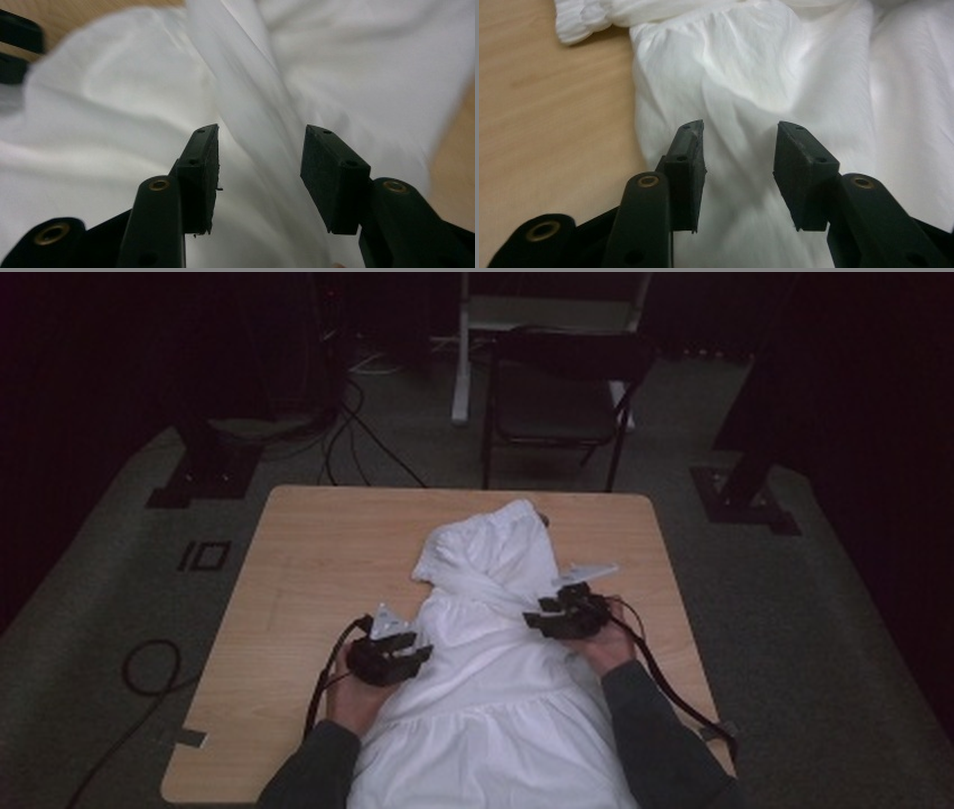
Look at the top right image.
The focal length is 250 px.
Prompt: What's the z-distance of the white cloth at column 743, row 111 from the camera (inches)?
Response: ~5.3 in

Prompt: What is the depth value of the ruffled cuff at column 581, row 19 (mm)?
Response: ~188 mm

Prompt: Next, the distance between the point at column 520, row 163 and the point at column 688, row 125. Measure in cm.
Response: ~10.7 cm

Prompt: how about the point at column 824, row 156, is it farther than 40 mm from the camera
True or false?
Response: True

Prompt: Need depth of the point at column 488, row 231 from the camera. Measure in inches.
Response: ~4.8 in

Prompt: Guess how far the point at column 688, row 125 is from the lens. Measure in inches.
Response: ~4.2 in

